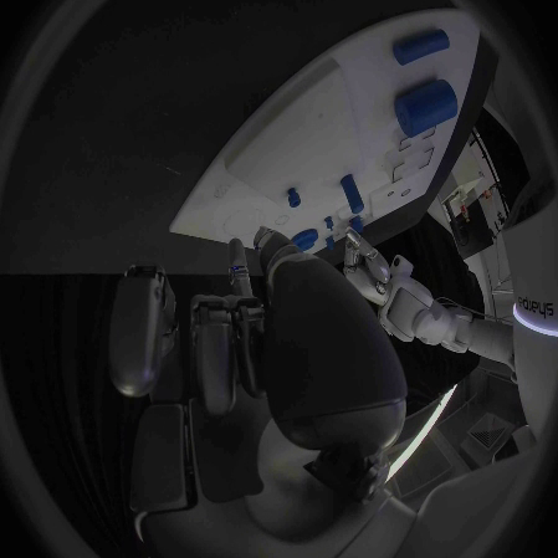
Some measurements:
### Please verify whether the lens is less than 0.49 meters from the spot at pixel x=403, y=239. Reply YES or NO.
NO

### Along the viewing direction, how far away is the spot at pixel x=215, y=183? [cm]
Close to 14.7 centimeters.

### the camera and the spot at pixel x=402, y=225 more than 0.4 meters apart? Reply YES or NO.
YES

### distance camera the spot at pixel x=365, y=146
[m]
Roughly 0.155 meters from the viewpoint.

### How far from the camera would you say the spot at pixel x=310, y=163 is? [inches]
That's 5.8 inches.

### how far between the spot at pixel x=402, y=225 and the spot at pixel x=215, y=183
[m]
Close to 0.650 meters.

